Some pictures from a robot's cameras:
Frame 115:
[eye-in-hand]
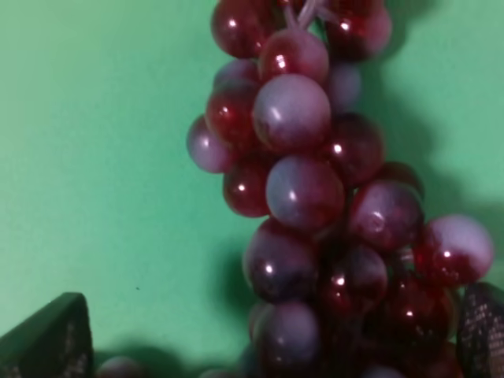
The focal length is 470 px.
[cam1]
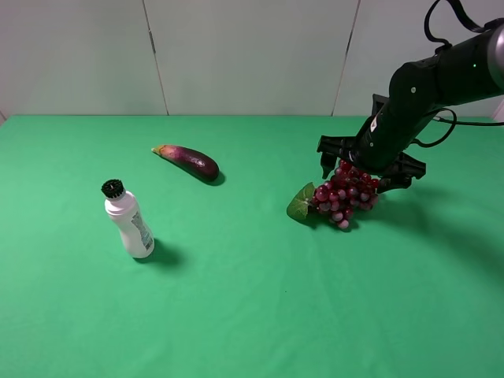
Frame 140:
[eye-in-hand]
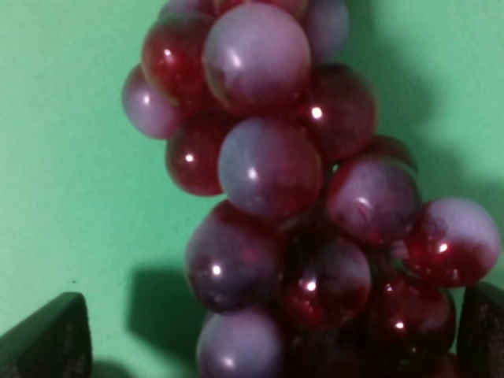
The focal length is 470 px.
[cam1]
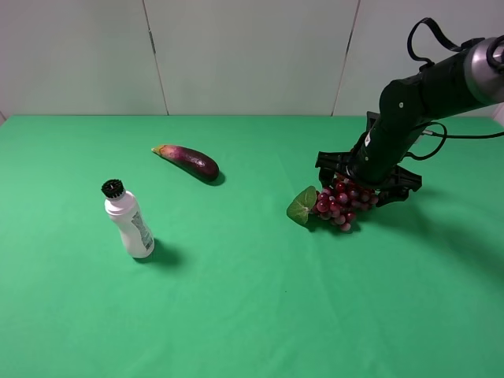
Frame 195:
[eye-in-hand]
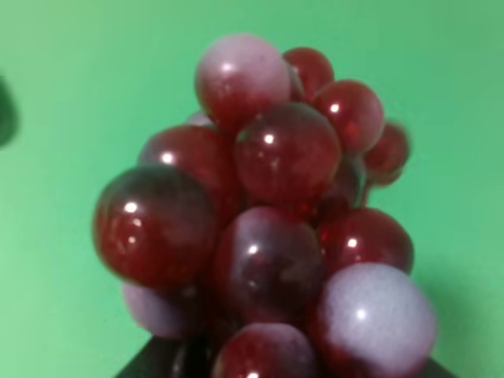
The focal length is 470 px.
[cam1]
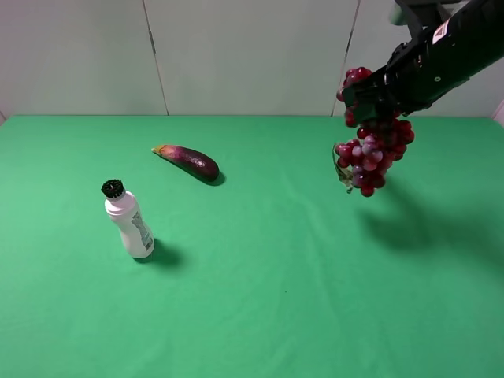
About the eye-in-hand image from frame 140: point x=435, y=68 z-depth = 4.5 inches
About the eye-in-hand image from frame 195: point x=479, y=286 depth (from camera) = 11.6 inches
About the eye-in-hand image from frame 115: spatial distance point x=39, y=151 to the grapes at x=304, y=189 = 4.2 inches
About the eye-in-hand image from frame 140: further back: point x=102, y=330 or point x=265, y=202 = Point x=102, y=330
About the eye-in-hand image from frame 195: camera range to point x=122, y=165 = 12.7 inches
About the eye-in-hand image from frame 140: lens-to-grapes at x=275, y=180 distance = 3.1 inches
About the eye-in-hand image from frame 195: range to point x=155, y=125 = 12.9 inches
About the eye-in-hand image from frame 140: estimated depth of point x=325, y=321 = 3.4 inches
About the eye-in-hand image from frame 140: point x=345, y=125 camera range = 3.5 inches
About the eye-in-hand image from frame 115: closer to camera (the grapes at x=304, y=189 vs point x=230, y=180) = The grapes at x=304, y=189
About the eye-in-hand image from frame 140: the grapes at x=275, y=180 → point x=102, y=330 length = 3.3 inches
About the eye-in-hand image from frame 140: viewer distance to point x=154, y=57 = 3.7 inches
